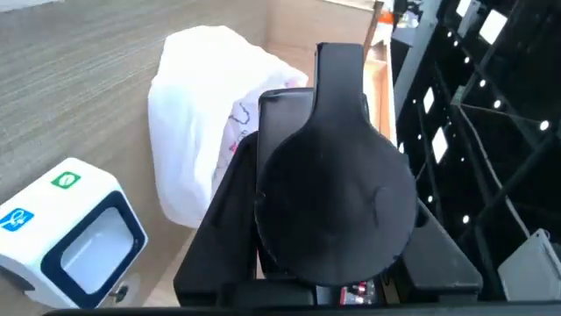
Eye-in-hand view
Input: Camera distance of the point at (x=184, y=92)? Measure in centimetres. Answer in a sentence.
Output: By my estimate, the point at (x=184, y=92) is 32.2 centimetres from the camera.
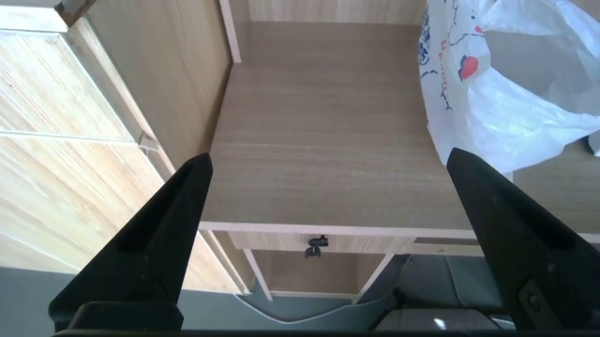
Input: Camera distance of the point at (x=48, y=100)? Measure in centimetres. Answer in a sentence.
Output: By my estimate, the point at (x=48, y=100) is 28.6 centimetres from the camera.
